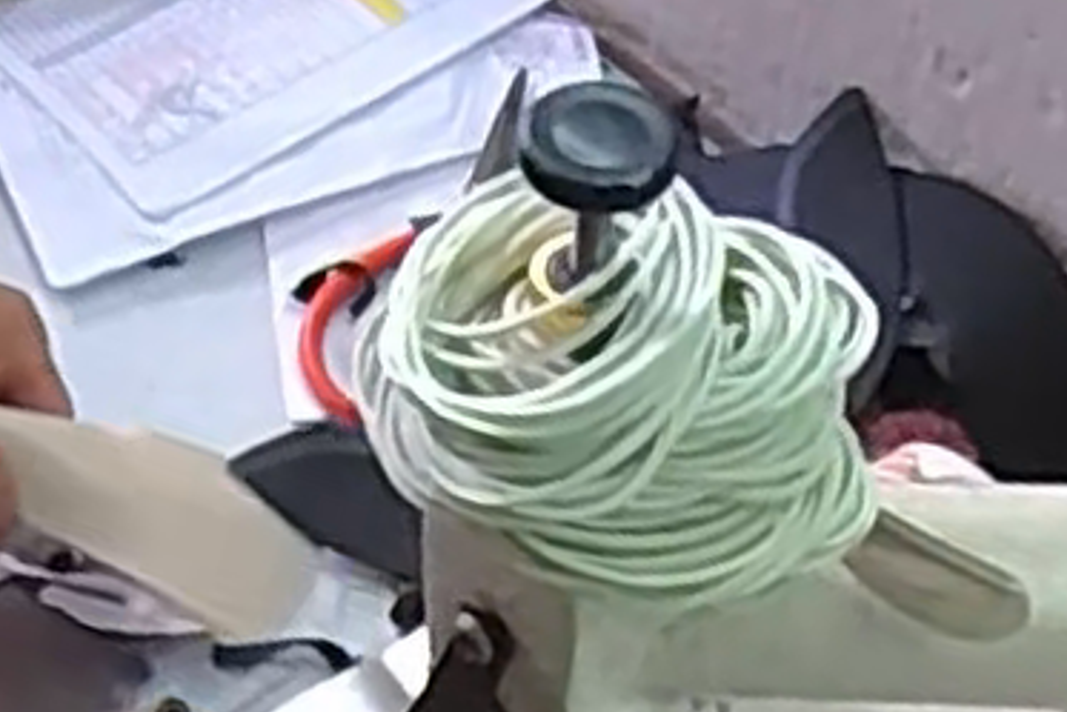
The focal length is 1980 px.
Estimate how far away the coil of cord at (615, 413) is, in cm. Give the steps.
Opposite edges: (354, 363), (867, 360)
True size: about 8.0 cm
Size in pixels = sqrt((867 - 354)^2 + (363 - 360)^2) = 513 px
Depth = focal length * true size / size in pixels = 1980 * 8.0 / 513 = 30.9 cm
